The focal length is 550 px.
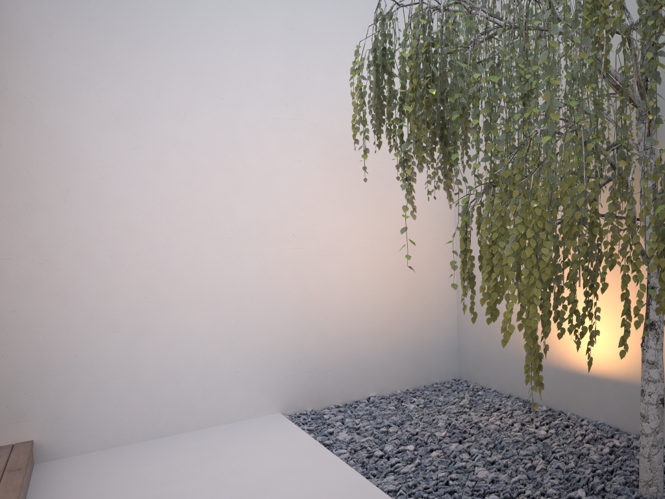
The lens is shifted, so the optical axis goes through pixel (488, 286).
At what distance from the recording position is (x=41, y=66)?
2.93m

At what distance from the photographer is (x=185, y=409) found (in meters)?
3.42

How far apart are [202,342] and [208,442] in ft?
2.06

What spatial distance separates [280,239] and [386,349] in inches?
45.4

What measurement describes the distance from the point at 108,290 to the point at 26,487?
1.09 metres

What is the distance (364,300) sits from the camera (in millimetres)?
4098

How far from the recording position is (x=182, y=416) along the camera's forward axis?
3410 mm

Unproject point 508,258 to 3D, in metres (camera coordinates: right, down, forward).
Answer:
(0.05, -0.07, 1.34)

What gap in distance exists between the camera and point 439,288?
448 cm

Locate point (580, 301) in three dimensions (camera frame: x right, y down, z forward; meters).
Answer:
(0.60, 0.09, 3.44)

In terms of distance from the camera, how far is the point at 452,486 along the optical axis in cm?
256

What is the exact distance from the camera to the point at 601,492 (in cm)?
246

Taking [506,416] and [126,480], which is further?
[506,416]

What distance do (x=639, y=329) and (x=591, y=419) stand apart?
0.71 metres

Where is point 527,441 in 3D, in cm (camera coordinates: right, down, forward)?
(25, 88, 311)

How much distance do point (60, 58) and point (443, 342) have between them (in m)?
3.05

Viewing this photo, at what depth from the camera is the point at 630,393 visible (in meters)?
3.17

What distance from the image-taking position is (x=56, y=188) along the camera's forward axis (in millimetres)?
2990

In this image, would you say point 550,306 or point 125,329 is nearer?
point 550,306

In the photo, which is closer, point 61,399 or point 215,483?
point 215,483

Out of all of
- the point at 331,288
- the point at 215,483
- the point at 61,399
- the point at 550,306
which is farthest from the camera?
the point at 331,288

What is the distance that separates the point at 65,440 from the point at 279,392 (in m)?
1.17

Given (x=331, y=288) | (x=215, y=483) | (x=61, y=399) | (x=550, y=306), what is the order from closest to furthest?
(x=550, y=306) < (x=215, y=483) < (x=61, y=399) < (x=331, y=288)
